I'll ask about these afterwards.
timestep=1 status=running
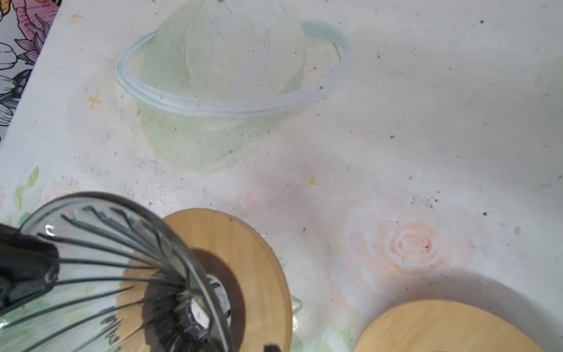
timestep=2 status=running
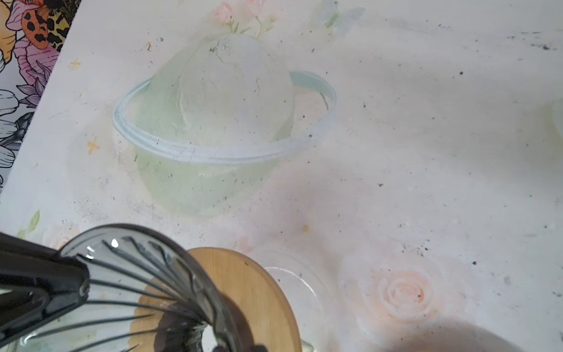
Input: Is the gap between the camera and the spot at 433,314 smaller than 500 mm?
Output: yes
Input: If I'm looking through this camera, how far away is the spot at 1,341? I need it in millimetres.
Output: 99
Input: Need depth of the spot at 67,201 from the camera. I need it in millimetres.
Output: 367
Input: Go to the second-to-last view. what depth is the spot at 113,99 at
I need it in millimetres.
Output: 355
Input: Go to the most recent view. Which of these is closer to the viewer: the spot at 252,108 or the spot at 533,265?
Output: spot at 533,265
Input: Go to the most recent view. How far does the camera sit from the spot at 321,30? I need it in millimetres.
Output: 308
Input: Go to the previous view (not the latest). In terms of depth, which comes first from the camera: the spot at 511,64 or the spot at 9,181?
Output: spot at 511,64
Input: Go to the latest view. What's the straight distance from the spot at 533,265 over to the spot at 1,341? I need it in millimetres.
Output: 297
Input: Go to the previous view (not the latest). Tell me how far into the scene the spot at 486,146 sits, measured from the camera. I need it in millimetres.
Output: 241
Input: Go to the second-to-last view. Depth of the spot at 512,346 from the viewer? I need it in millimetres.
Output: 194
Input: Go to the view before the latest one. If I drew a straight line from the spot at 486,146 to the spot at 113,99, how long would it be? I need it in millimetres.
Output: 375
